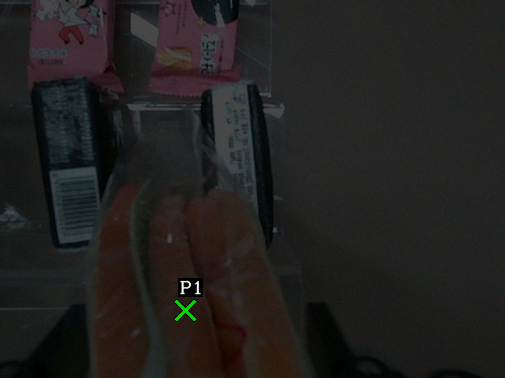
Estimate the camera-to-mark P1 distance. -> Around 10 cm.
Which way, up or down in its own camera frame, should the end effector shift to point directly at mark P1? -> Up.
